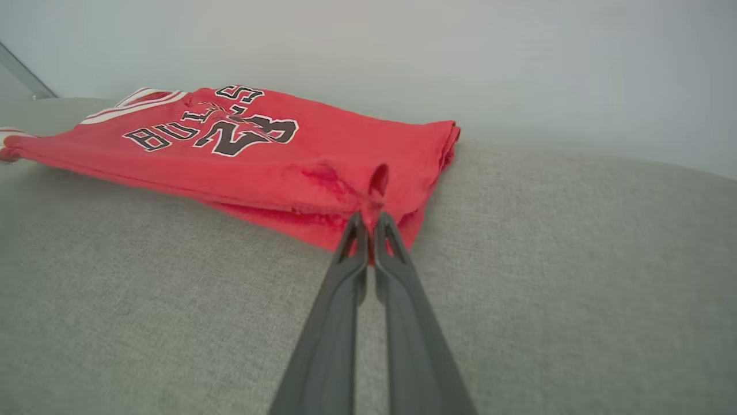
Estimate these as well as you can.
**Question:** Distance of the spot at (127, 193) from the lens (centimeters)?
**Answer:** 26

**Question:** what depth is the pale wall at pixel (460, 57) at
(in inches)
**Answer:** 14

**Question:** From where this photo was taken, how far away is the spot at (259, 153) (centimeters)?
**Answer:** 26

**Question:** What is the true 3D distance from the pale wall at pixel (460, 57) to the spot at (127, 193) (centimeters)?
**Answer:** 40

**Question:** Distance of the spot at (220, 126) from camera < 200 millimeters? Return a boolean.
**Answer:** false

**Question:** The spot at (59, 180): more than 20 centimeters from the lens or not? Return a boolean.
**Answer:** true

